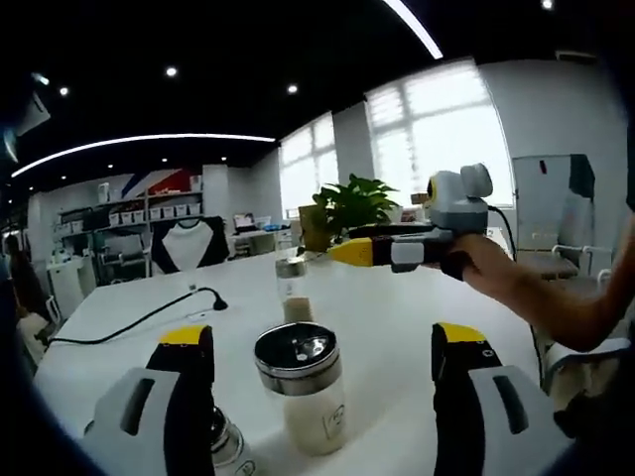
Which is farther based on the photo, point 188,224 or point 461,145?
point 461,145

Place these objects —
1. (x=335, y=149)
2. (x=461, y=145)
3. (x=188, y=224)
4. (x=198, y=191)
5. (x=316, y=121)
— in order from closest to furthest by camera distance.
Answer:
(x=188, y=224)
(x=461, y=145)
(x=335, y=149)
(x=316, y=121)
(x=198, y=191)

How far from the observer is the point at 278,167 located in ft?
14.051

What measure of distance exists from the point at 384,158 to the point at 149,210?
184.49 inches

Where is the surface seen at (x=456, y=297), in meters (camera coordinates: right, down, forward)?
(0.288, 0.134, 0.372)

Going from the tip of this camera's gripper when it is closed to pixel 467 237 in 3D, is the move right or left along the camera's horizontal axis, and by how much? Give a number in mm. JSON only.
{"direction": "right", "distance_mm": 155}

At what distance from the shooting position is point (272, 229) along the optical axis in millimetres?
3339

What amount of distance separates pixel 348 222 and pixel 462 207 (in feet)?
2.406

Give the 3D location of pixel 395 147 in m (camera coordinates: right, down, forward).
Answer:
(0.898, -1.119, 2.354)

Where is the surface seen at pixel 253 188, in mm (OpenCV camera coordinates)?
(-1874, -1251, 5221)

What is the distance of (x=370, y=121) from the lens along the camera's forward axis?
252.0cm

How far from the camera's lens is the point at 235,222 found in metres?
3.071

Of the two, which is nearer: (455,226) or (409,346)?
(455,226)

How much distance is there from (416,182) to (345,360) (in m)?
2.392

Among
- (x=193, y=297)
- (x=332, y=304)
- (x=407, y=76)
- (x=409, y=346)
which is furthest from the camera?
(x=407, y=76)

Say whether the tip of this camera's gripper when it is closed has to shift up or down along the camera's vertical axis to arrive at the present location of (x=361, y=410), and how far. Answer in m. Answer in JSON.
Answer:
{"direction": "down", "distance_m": 0.128}

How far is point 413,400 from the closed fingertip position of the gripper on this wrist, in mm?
160

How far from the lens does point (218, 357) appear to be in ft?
0.821

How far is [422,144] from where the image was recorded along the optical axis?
208.8 cm

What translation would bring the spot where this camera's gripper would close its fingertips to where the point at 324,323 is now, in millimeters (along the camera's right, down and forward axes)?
(4, 110, 234)

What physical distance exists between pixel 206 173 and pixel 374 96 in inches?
162.75

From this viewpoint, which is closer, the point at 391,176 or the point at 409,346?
the point at 409,346

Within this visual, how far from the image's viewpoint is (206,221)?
3.423 ft

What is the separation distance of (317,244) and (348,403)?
0.931 metres

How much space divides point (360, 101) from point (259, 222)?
8.416ft

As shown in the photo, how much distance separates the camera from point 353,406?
16.4 centimetres

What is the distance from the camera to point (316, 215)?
3.291 ft
